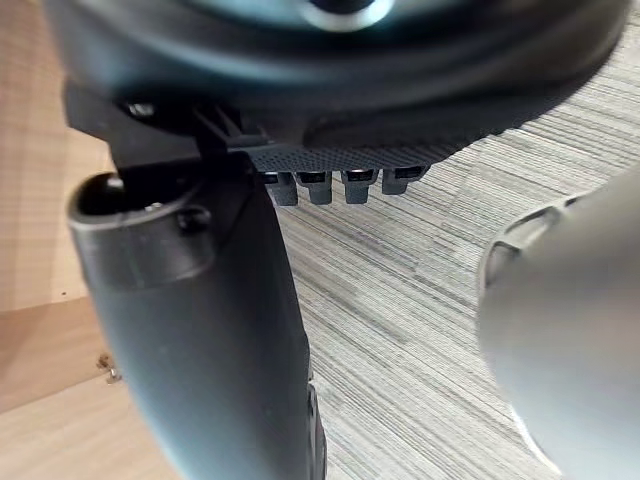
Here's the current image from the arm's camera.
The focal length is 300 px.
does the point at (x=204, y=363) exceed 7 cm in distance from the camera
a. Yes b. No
b. No
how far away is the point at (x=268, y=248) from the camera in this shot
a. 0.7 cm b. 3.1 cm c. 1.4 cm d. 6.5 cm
d. 6.5 cm
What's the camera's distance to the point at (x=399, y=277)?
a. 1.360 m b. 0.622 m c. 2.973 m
b. 0.622 m
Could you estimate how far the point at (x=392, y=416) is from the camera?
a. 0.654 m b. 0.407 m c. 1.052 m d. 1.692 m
a. 0.654 m
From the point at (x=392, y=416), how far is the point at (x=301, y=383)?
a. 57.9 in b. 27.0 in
b. 27.0 in
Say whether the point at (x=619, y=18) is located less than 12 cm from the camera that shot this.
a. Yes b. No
a. Yes
